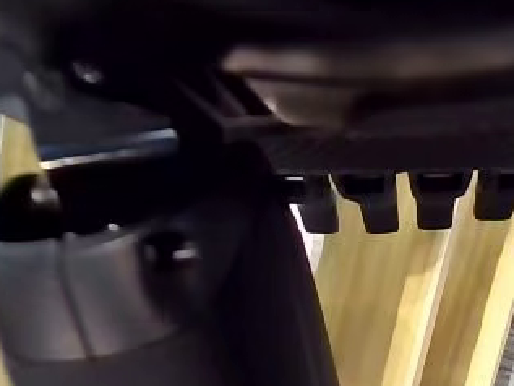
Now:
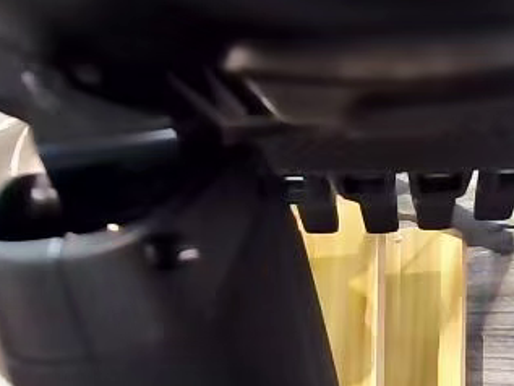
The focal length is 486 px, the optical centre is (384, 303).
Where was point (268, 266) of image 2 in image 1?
on the gripper
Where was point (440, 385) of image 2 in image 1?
[492, 295]
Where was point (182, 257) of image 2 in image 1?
on the gripper
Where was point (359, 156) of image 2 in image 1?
on the gripper
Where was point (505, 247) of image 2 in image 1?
out of view
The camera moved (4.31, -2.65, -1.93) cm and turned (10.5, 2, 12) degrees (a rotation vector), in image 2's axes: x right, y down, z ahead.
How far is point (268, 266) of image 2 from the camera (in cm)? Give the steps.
Same point in image 1: it moves with the camera, so can't triangulate
Depth: about 5.8 cm
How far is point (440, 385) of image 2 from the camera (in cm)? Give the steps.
Same point in image 1: (492, 295)
Lens distortion: small
Corrected for the turn = (492, 295) rotated by (-10.5, -2, -12) degrees = (481, 363)
Shift in x = 481 - 440 = 41 px
Pixels from centre = 481 - 384 = 97 px
Depth = (focal length * move right - pixels from centre * move ahead) / shift = (486 * 4.31 - 97 * (-1.93)) / 41 = (2094.66 - (-187.21)) / 41 = 2281.87 / 41 = 55.7 cm
